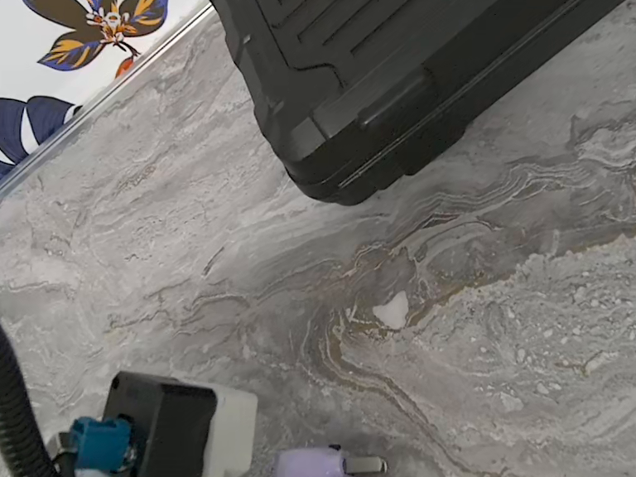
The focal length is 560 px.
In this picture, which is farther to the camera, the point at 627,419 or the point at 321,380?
the point at 321,380

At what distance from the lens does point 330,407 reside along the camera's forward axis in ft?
1.01

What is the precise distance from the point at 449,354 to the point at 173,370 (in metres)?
0.20

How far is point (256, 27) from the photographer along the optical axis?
1.048 ft

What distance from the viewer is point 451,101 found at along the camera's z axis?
27.5 centimetres

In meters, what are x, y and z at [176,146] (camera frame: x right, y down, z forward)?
(-0.114, -0.071, 0.460)

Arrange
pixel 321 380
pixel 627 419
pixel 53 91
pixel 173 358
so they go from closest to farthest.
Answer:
pixel 627 419 < pixel 321 380 < pixel 173 358 < pixel 53 91

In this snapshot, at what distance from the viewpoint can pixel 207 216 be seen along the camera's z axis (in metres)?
0.41

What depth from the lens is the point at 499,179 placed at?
0.29m

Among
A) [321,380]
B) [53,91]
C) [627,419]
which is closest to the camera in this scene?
[627,419]

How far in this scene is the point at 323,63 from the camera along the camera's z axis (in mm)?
281

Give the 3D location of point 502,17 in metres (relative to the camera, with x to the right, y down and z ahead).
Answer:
(0.086, -0.095, 0.252)

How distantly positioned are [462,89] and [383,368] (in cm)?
14.1

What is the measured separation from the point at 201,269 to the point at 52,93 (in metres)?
0.31

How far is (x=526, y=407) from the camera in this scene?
252 mm

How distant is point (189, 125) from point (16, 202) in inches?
9.24

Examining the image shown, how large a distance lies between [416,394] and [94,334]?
0.27 metres

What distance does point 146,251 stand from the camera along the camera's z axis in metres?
0.44

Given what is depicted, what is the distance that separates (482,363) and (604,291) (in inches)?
2.55

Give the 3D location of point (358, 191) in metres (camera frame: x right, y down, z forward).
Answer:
(0.023, -0.025, 0.310)

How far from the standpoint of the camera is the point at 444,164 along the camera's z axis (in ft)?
1.03

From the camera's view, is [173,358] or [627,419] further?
[173,358]
